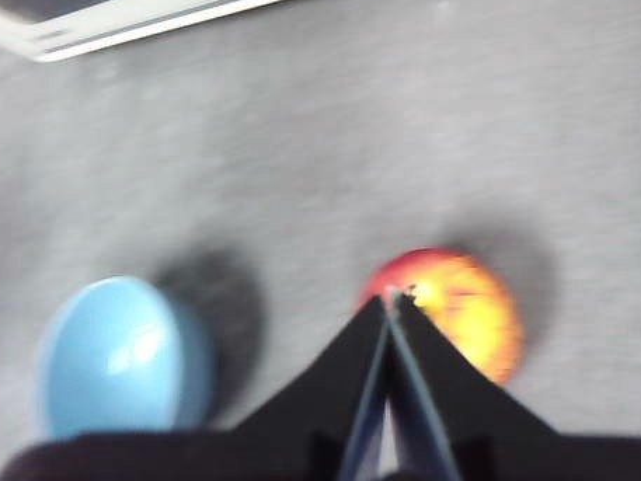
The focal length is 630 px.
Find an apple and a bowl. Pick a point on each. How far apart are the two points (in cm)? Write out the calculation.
Apple: at (455, 307), depth ≈ 27.7 cm
Bowl: at (122, 359), depth ≈ 43.2 cm
Offset in the image plane ≈ 22.1 cm
Depth offset = 43.2 − 27.7 = 15.5 cm
Total distance = √(offset in the image plane² + depth offset²) = √(22.1² + 15.5²) = 27.0 cm
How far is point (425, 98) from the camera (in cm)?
38.5
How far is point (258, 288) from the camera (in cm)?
41.1
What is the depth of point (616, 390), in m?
0.296
